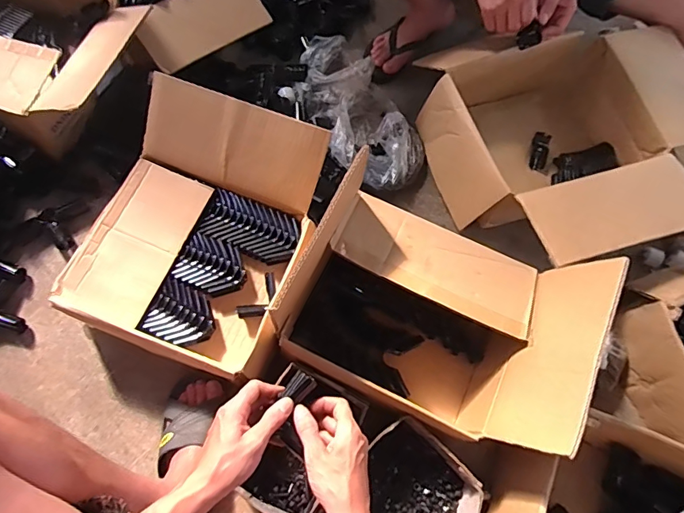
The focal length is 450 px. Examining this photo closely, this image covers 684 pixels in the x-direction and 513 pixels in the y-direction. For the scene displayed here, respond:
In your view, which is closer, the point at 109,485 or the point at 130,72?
the point at 109,485

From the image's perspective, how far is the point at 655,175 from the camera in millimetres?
776

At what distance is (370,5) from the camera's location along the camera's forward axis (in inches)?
42.66

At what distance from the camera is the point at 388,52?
39.33 inches

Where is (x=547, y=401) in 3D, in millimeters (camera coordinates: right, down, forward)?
(247, 175, 569)

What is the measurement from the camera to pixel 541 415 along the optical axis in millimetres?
567

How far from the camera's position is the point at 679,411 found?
0.736 metres

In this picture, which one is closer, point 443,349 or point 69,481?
point 69,481

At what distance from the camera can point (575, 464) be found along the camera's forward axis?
0.702 m

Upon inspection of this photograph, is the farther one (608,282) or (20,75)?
(20,75)

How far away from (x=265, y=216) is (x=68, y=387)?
0.434 metres

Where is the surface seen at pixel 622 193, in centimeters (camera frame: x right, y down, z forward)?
(44.5, -10.1, 76.4)

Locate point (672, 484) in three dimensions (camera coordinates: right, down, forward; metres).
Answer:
(0.484, 0.336, 0.712)

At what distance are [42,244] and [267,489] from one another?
589 mm

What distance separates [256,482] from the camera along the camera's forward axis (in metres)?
0.665

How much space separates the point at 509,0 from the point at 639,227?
427 millimetres

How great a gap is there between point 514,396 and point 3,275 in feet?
2.760

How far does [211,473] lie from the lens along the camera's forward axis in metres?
0.453

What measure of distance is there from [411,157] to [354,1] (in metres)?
0.428

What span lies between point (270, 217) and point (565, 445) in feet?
1.684

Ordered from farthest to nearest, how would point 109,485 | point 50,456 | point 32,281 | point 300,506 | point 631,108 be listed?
1. point 631,108
2. point 32,281
3. point 300,506
4. point 109,485
5. point 50,456

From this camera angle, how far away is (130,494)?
0.539 metres

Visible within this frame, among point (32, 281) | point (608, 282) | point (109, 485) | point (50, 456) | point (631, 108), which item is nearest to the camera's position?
point (50, 456)
